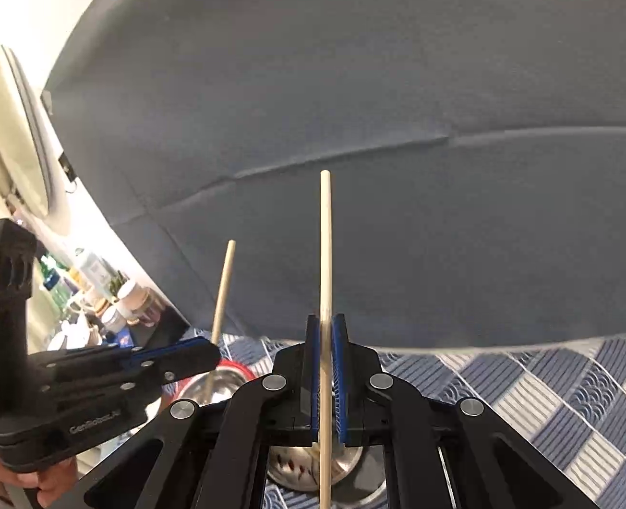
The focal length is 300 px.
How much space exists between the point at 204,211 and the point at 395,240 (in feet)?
0.753

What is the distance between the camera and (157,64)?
22.9 centimetres

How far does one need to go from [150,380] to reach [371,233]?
9.09 inches

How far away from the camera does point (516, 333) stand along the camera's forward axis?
31.6 centimetres

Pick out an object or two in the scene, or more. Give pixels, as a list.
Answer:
- steel utensil holder (300, 465)
- checkered cloth (560, 403)

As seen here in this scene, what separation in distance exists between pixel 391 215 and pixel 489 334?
0.750 feet

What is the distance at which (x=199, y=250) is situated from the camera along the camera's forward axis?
41.7cm

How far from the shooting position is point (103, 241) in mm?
554

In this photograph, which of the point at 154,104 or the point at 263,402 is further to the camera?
the point at 154,104

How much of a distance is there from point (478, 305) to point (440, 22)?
0.293 metres

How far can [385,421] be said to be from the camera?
0.229ft

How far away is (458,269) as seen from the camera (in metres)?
0.280

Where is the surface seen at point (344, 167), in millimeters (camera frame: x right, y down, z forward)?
(27, -75, 247)

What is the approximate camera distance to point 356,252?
1.025 feet

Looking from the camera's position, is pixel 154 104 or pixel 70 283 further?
pixel 70 283

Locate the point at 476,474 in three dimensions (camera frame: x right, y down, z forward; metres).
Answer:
(0.036, 0.049, 0.044)

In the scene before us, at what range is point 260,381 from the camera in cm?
8.2

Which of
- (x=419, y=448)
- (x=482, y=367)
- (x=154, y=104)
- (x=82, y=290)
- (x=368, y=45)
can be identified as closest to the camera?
(x=419, y=448)
